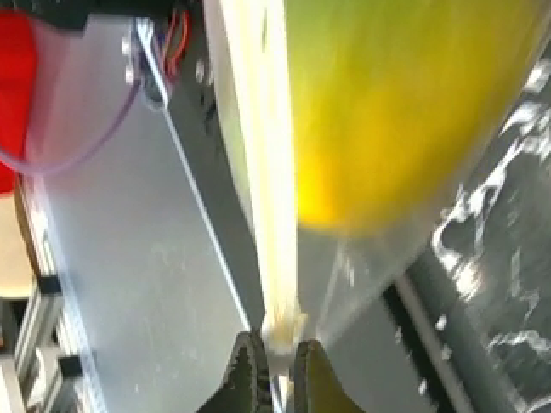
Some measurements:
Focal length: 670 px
depth of point (x=218, y=254) (mm) = 453
nearer to lens (point (x=521, y=262) / point (x=123, y=322)) = point (x=521, y=262)
Euclidean distance point (x=136, y=179) to point (x=521, y=262) (mm) = 384
point (x=369, y=354) distance to camera (mm) = 327
